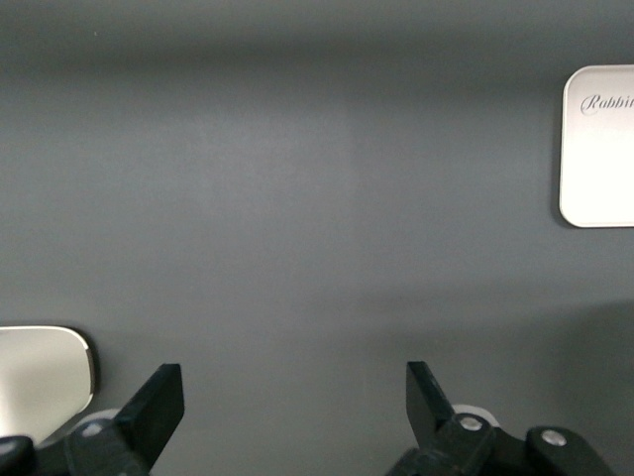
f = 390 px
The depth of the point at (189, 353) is 57.5 centimetres.
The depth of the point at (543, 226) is 55.1 centimetres.
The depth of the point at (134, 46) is 53.8 centimetres.
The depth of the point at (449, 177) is 54.8 centimetres.
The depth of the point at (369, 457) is 58.5 centimetres.
